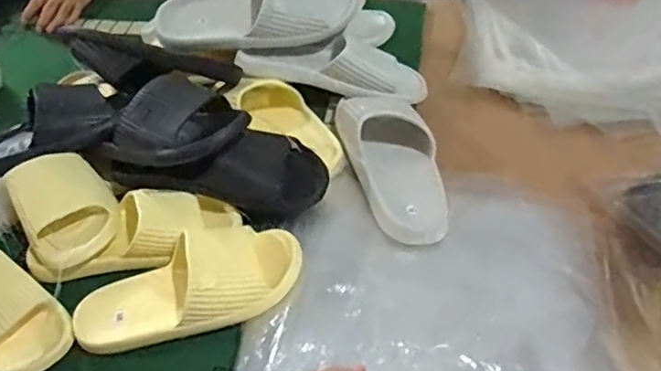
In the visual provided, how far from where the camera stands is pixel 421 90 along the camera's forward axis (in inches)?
30.98

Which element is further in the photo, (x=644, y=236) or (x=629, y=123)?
(x=629, y=123)

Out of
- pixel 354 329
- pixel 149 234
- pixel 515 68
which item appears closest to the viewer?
pixel 354 329

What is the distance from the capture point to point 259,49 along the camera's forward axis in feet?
2.616

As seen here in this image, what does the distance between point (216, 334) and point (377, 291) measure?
0.169m

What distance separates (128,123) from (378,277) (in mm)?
324

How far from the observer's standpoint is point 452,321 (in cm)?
57.1

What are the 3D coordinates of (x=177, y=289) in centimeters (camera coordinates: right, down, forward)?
(-16.0, 10.9, 58.8)

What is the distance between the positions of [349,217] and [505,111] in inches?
10.85

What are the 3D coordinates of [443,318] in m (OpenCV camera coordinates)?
(0.108, 0.130, 0.573)

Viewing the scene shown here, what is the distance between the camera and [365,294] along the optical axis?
0.588m

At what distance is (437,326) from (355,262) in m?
0.106

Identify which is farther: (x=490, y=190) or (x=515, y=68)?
(x=515, y=68)

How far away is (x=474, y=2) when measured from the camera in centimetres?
94.0

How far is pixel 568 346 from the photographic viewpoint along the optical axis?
541 millimetres

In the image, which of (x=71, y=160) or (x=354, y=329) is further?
(x=71, y=160)

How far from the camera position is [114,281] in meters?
0.610

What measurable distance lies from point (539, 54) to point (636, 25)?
0.479 ft

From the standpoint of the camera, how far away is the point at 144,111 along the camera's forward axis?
0.634m

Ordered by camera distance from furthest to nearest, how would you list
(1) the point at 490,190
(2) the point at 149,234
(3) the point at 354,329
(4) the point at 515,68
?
1. (4) the point at 515,68
2. (1) the point at 490,190
3. (2) the point at 149,234
4. (3) the point at 354,329

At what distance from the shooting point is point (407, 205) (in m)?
0.662

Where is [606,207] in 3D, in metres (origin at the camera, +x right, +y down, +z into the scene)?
(0.306, 0.027, 0.689)

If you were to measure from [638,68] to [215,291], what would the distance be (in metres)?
0.598
